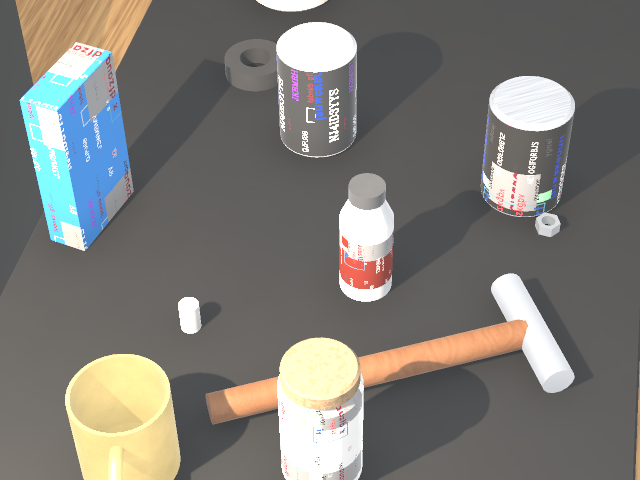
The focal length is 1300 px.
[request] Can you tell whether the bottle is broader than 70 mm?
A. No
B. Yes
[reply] A. No
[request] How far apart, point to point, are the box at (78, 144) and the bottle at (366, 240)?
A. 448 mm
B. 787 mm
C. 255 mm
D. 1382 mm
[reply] C. 255 mm
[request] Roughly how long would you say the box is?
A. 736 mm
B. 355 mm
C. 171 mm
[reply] C. 171 mm
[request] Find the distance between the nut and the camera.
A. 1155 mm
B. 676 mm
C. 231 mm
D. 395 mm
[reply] A. 1155 mm
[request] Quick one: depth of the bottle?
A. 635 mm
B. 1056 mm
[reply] B. 1056 mm
